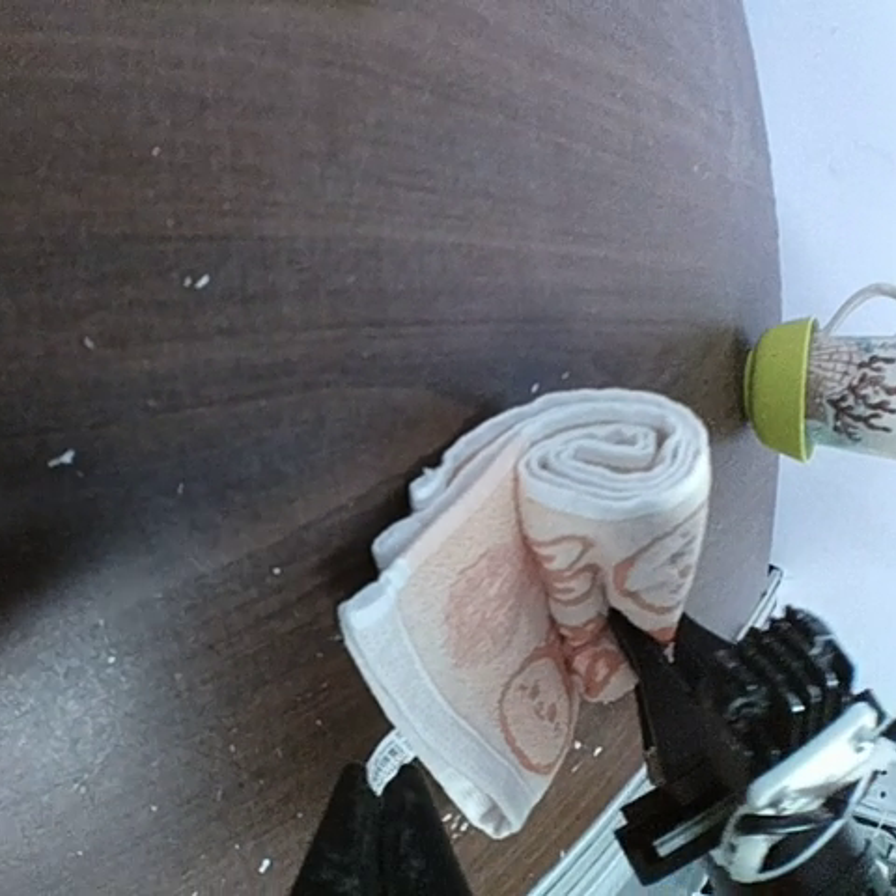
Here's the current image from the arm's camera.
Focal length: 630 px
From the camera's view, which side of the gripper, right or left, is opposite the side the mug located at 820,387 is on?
left
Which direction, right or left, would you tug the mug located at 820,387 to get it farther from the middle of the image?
right
